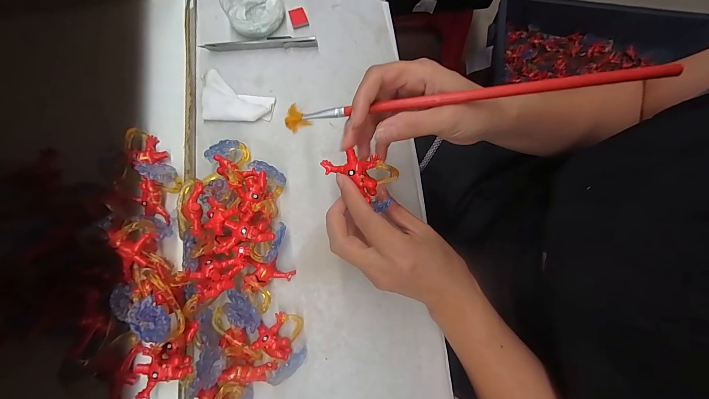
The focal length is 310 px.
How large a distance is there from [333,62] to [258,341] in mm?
296

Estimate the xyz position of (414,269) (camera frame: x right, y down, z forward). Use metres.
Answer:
(0.041, 0.048, 0.211)

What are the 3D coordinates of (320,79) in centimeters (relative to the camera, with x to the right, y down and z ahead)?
(-3.7, -13.3, 33.9)

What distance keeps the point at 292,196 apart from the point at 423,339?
0.601 feet

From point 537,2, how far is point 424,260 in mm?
1046

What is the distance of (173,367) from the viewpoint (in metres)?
0.25

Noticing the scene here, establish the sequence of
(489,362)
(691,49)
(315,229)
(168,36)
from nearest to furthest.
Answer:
1. (489,362)
2. (315,229)
3. (168,36)
4. (691,49)

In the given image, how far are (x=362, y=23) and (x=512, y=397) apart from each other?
39.2 cm

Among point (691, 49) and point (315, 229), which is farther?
point (691, 49)

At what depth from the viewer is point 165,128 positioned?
0.31 meters

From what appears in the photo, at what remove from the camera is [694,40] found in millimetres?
885

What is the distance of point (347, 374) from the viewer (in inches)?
10.84

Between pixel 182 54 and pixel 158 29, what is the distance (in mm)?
52

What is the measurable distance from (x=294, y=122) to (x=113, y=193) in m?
0.19

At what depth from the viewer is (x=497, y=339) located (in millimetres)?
248

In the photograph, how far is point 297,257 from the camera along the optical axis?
299 millimetres

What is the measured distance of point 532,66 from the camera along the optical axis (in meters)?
0.89

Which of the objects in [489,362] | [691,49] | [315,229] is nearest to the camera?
[489,362]

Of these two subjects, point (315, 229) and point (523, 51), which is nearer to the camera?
point (315, 229)

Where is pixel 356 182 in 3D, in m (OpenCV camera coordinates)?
(0.002, -0.013, 0.228)

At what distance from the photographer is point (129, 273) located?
26.4cm

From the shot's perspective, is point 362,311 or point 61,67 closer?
point 362,311

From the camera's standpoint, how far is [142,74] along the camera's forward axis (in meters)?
0.34
